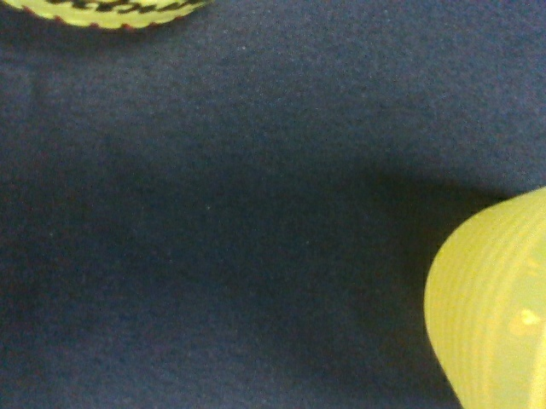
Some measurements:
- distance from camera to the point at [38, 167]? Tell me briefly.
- The distance from the camera to the point at [38, 167] is 0.147 m.
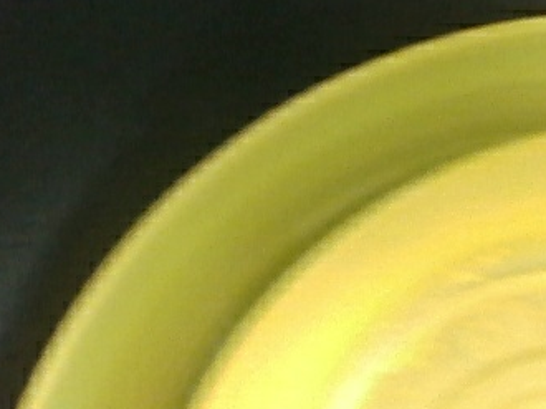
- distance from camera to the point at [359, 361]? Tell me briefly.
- The distance from the camera to the point at [359, 361] is 0.161 m.
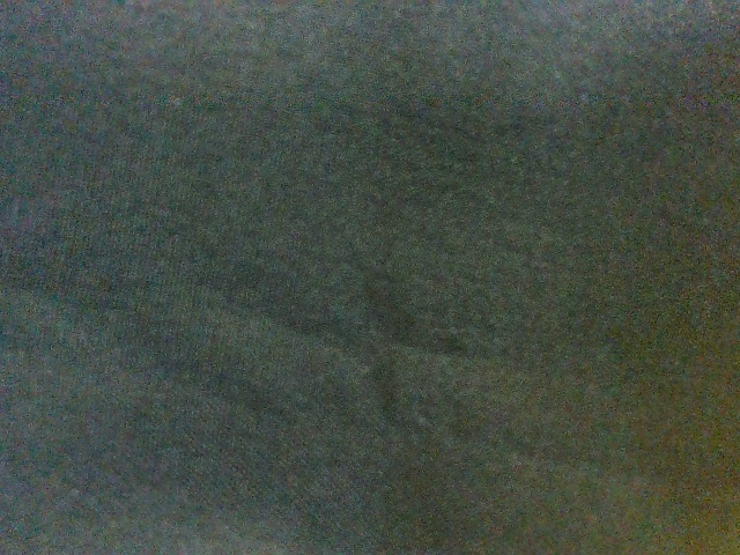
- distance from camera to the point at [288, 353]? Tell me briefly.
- The distance from the camera to the point at [288, 353] is 0.084 m.
